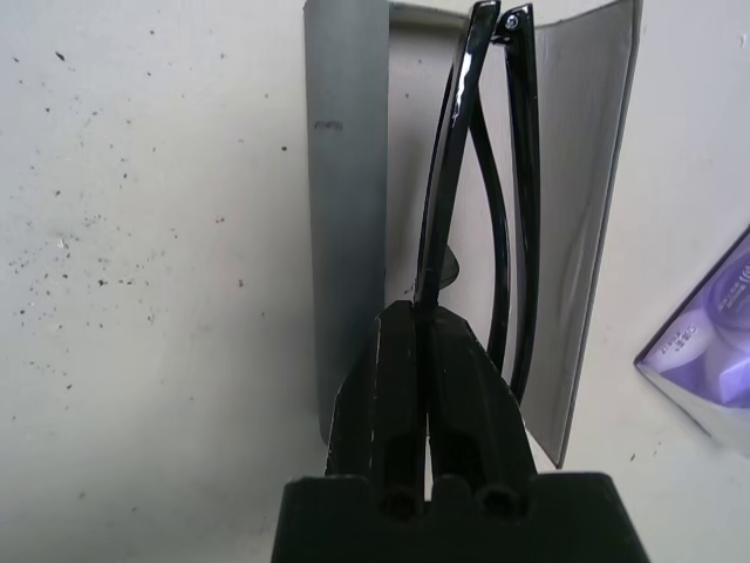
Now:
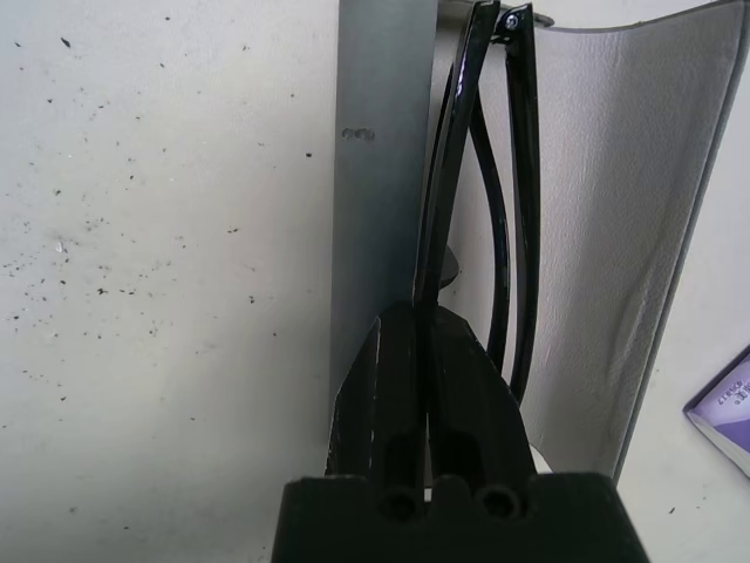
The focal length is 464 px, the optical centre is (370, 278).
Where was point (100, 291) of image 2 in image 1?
[100, 283]
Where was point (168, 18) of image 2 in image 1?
[152, 31]
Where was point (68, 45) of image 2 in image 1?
[63, 58]
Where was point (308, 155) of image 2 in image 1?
[284, 148]
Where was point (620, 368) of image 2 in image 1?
[568, 317]
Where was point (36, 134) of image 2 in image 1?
[36, 140]
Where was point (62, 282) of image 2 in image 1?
[64, 276]
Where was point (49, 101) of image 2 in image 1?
[47, 110]
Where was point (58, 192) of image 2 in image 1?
[57, 193]
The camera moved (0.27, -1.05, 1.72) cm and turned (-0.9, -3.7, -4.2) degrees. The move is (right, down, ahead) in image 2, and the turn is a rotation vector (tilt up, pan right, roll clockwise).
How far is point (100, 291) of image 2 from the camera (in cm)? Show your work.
In image 1: (100, 283)
Lens distortion: small
Without the rotation = (100, 283) rotated by (0.9, 3.7, 4.2) degrees = (139, 258)
Disparity in x = 139 - 100 = 39 px
Pixels from centre = 139 - 370 = -231 px
Depth = (focal length * move right - pixels from centre * move ahead) / disparity = (464 * 0.27 - (-231) * 1.72) / 39 = (125.28 - (-397.32)) / 39 = 522.6 / 39 = 13.4 cm
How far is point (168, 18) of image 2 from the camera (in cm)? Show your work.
In image 1: (152, 31)
Lens distortion: small
Without the rotation = (152, 31) rotated by (0.9, 3.7, 4.2) degrees = (204, 14)
Disparity in x = 204 - 168 = 36 px
Pixels from centre = 204 - 370 = -166 px
Depth = (focal length * move right - pixels from centre * move ahead) / disparity = (464 * 0.27 - (-166) * 1.72) / 36 = (125.28 - (-285.52)) / 36 = 410.8 / 36 = 11.4 cm
